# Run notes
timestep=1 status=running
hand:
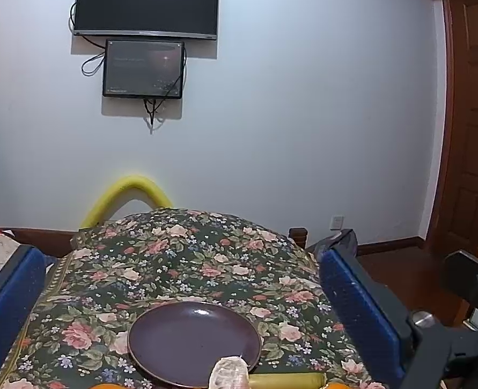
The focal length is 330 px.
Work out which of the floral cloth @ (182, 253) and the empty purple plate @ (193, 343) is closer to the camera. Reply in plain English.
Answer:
The empty purple plate is closer to the camera.
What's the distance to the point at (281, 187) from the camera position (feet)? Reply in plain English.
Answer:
Estimated at 6.3 ft.
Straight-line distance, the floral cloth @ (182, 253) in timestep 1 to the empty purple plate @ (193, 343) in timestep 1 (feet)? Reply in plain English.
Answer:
That's roughly 1.1 ft.
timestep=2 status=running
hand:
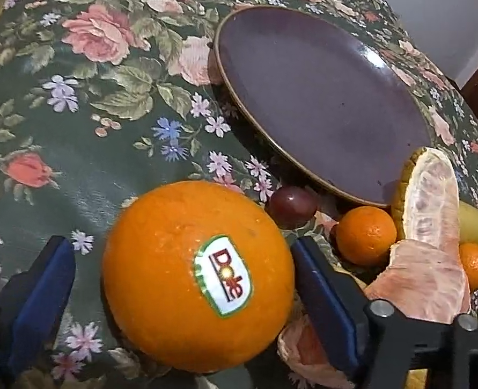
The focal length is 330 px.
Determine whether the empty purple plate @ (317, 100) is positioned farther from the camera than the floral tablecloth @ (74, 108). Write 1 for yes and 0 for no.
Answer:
1
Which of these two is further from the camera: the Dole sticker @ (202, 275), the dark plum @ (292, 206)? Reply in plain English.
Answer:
It would be the dark plum.
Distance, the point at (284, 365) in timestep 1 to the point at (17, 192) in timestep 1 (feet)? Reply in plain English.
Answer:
Looks like 5.5 ft.
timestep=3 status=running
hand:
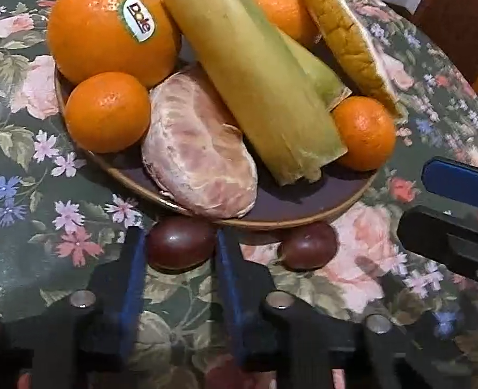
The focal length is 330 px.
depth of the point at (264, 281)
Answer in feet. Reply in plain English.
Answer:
About 0.3 ft from the camera.
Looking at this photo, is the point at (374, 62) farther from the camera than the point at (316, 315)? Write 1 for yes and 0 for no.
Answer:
1
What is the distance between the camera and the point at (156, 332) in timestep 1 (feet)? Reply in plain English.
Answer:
Roughly 1.5 ft.
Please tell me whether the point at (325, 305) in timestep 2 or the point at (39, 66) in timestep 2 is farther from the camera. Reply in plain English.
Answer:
The point at (39, 66) in timestep 2 sits farther back.
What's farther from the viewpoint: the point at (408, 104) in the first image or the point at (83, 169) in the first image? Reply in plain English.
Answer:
The point at (408, 104) in the first image, by depth.
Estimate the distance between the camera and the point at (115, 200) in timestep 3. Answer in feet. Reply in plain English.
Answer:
The point at (115, 200) in timestep 3 sits about 0.4 ft away.
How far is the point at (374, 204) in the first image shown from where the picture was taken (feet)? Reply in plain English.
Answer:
It's about 7.1 ft away.
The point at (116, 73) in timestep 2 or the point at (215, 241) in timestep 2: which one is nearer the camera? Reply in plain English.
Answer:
The nearer one is the point at (215, 241) in timestep 2.
